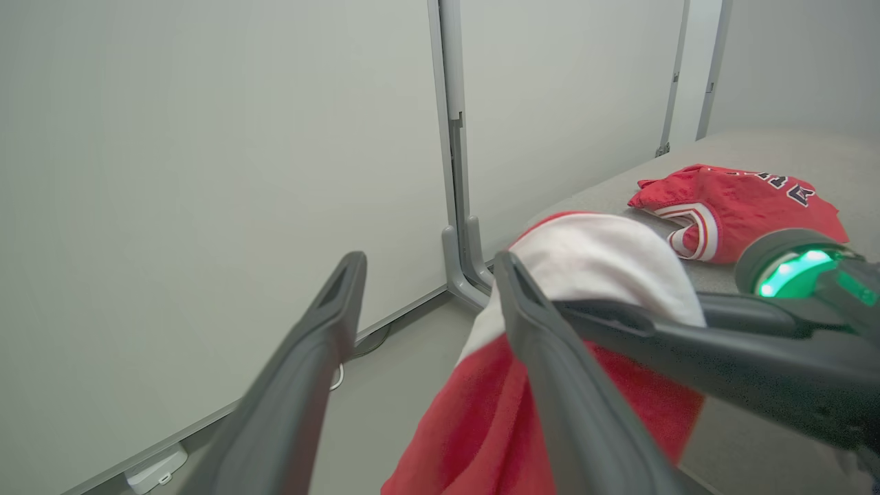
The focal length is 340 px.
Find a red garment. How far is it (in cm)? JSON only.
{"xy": [731, 205], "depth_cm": 36.6}
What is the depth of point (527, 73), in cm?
82.5
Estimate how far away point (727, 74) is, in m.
1.149
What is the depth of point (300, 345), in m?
0.069
